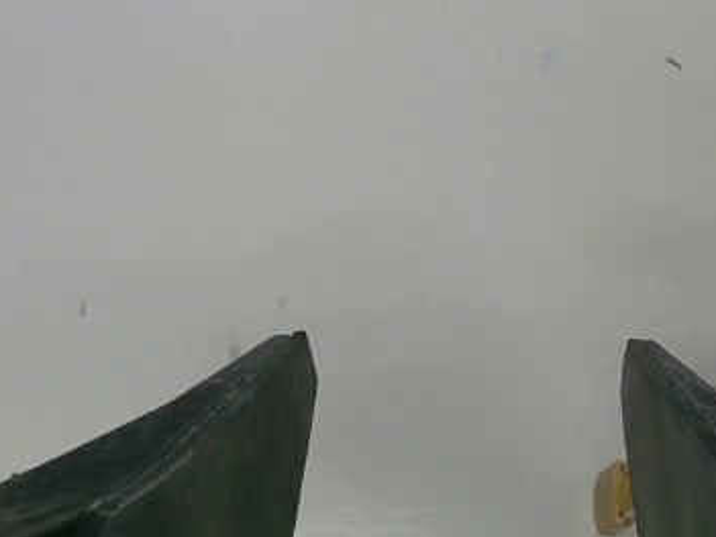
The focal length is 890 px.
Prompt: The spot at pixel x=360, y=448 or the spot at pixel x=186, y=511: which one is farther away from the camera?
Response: The spot at pixel x=360, y=448, I'd say.

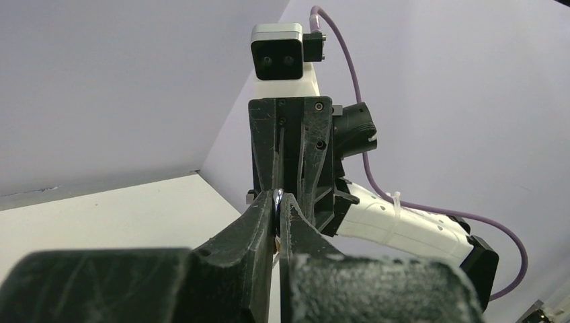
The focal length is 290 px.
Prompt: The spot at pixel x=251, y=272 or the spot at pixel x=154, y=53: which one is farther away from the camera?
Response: The spot at pixel x=154, y=53, I'd say.

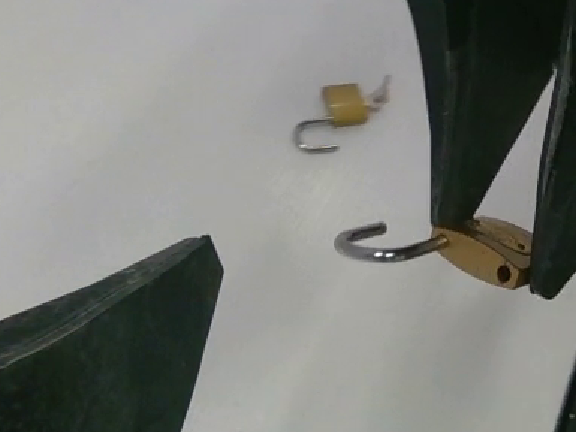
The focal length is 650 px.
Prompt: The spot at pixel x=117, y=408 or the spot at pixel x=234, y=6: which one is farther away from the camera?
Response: The spot at pixel x=234, y=6, I'd say.

